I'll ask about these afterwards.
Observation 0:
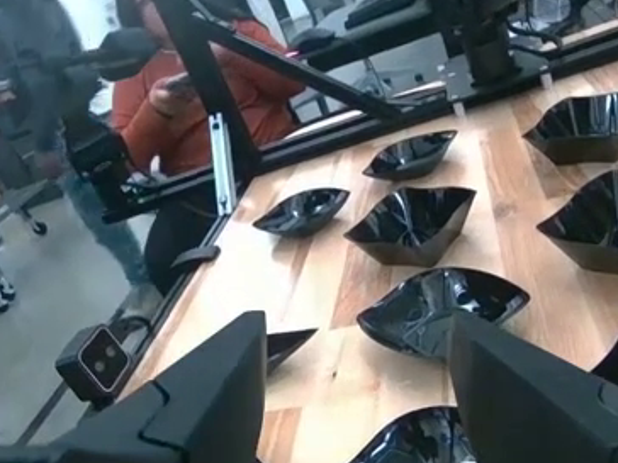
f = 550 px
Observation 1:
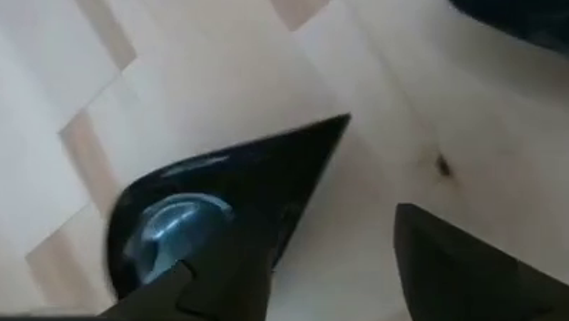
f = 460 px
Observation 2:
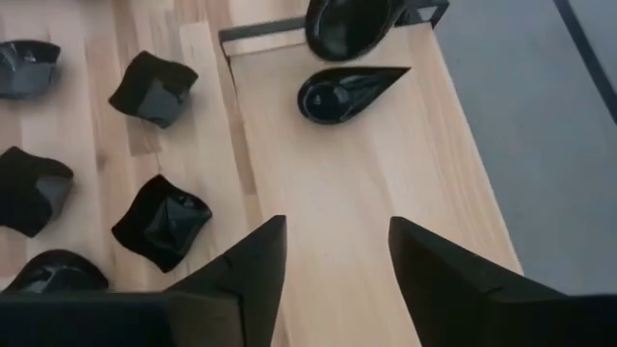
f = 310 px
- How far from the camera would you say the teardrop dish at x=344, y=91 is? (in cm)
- 26.4 cm
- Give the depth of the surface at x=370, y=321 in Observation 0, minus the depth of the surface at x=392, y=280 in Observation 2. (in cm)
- 12.3 cm
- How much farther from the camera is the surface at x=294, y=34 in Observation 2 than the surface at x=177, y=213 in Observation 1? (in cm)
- 16.3 cm
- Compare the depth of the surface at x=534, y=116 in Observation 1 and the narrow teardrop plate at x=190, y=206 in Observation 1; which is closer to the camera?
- The surface at x=534, y=116 in Observation 1
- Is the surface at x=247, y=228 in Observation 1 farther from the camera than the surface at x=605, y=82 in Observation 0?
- No
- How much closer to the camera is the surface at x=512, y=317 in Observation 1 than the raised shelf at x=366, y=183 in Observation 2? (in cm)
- 20.5 cm
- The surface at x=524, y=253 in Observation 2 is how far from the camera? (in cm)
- 128.6 cm
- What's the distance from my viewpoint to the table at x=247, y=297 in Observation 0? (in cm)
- 52.1 cm
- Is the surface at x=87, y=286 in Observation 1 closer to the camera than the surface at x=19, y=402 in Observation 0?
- Yes
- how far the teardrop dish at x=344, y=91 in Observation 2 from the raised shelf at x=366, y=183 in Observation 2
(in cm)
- 8.0 cm
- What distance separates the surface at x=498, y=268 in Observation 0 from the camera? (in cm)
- 39.4 cm
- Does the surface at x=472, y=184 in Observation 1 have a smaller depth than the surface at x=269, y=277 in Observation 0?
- Yes
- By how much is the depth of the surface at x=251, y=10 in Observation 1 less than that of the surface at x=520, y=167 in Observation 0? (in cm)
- 39.3 cm
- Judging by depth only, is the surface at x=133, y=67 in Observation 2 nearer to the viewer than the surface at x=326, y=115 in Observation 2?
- No
